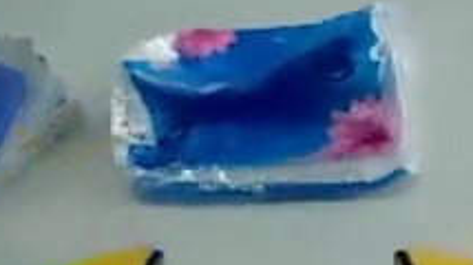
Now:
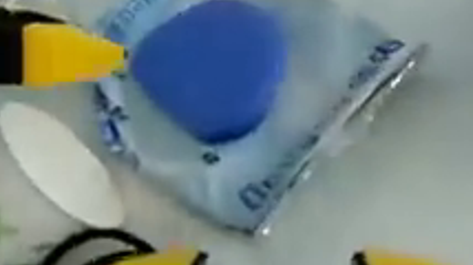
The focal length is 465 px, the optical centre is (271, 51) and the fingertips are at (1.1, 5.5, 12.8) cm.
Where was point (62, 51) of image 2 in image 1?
out of view
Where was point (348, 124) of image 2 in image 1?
[20, 153]
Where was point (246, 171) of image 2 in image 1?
out of view
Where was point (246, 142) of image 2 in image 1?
out of view
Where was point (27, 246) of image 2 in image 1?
out of view
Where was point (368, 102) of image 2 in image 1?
[35, 139]
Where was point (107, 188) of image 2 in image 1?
out of view
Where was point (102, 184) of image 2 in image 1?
out of view
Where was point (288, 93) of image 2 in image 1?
[13, 131]
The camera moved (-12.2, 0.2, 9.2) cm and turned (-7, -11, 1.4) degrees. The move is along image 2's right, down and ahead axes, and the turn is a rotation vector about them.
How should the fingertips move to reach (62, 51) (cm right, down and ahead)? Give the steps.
Match in image 1: out of view, so can't triangulate
Depth ~ 22.4 cm
Right of the camera ~ -10.8 cm
Down from the camera ~ 0.0 cm
Offset = (right, down, depth) - fingertips = (-10.8, 0.0, 22.4) - (1.1, 5.5, 12.8) = (-11.9, -5.5, 9.6) cm
Would closing now pinch that exact spot? no
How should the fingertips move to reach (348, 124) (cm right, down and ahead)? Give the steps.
Match in image 1: (20, 153)
Lens distortion: too large to triangulate
Depth ~ 17.5 cm
Right of the camera = (x - centre x) * depth / focal length = (348 - 271) * 17.5 / 465 = 2.9 cm
Down from the camera = (y - centre y) * depth / focal length = (124 - 51) * 17.5 / 465 = 2.7 cm
Offset = (right, down, depth) - fingertips = (2.9, 2.7, 17.5) - (1.1, 5.5, 12.8) = (1.8, -2.8, 4.7) cm
Would closing now pinch that exact spot? no
